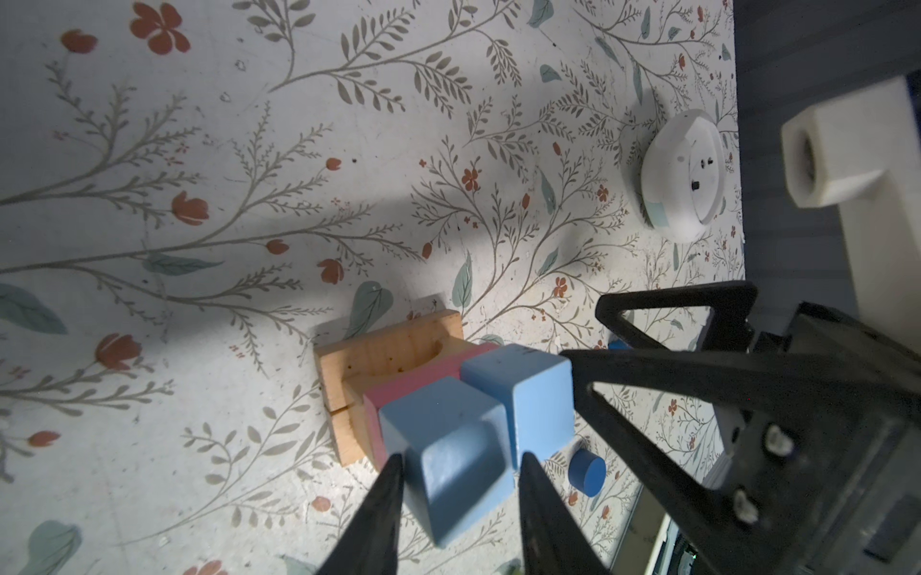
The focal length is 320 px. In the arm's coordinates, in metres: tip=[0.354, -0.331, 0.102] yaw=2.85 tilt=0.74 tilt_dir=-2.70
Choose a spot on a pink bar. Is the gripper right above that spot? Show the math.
Pink bar: at (401, 386)
Where the gripper would land: (458, 474)
Offset right in the picture ~ -0.004 m
Offset up in the picture ~ 0.018 m
Picture right, in the arm's axes = (cos(yaw), sin(yaw)) = (cos(2.85), sin(2.85)) = (-0.958, 0.287)
Picture up, in the arm's axes = (-sin(yaw), cos(yaw)) = (-0.287, -0.958)
Move = offset right * picture right + offset up * picture up = -0.004 * (-0.958, 0.287) + 0.018 * (-0.287, -0.958) = (-0.001, -0.018) m
Target = tip + move = (0.354, -0.331) + (-0.001, -0.018) = (0.353, -0.349) m
Distance to move = sqrt((-0.001)**2 + (-0.018)**2) = 0.018 m
Lined up (within 0.02 m)? 0.018 < 0.02, so yes
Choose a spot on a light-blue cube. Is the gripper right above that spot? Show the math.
Light-blue cube: at (525, 376)
Where the gripper would land: (458, 474)
Offset right in the picture ~ 0.025 m
Offset up in the picture ~ 0.023 m
Picture right, in the arm's axes = (cos(yaw), sin(yaw)) = (cos(2.85), sin(2.85)) = (-0.958, 0.287)
Picture up, in the arm's axes = (-sin(yaw), cos(yaw)) = (-0.287, -0.958)
Move = offset right * picture right + offset up * picture up = 0.025 * (-0.958, 0.287) + 0.023 * (-0.287, -0.958) = (-0.031, -0.015) m
Target = tip + move = (0.354, -0.331) + (-0.031, -0.015) = (0.323, -0.346) m
Distance to move = sqrt((-0.031)**2 + (-0.015)**2) = 0.034 m
Lined up (within 0.02 m)? 0.034 >= 0.02, so no
